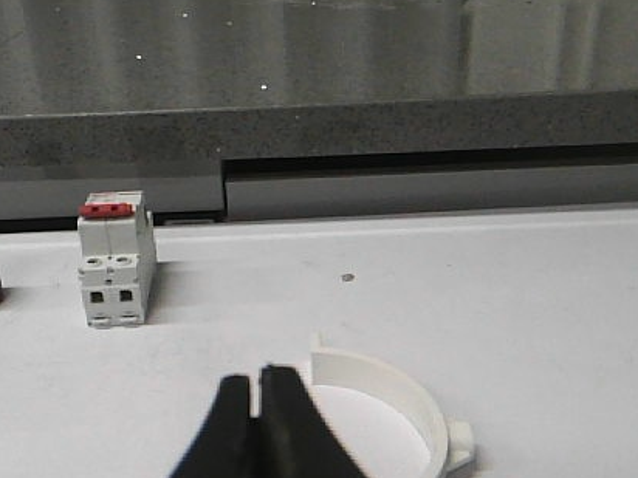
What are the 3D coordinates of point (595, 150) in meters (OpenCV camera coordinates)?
(0.210, -0.068, 0.607)

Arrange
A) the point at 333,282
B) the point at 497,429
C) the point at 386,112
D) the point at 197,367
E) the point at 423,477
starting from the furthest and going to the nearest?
1. the point at 386,112
2. the point at 333,282
3. the point at 197,367
4. the point at 497,429
5. the point at 423,477

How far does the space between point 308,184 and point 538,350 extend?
0.222 meters

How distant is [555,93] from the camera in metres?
0.551

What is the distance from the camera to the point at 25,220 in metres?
0.579

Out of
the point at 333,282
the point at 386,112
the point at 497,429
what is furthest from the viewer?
the point at 386,112

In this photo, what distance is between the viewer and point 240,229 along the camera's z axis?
582 mm

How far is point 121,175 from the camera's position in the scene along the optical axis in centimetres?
57.0

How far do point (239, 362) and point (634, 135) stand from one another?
13.11 inches

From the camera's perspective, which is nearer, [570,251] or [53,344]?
[53,344]

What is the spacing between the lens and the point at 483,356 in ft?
1.448

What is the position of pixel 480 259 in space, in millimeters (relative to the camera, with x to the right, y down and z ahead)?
(111, 14, 538)

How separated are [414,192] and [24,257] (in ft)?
0.982

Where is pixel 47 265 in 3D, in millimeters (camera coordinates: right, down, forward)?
(-196, 19, 536)

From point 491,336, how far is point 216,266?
0.628 ft

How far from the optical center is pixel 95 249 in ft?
1.496

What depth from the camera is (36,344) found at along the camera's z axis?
1.475ft

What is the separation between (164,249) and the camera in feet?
1.823

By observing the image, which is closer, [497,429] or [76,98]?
[497,429]

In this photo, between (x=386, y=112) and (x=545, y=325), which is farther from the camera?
(x=386, y=112)

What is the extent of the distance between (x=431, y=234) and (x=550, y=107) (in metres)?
0.121

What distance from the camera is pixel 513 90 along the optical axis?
556 mm

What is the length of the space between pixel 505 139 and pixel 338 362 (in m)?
0.240
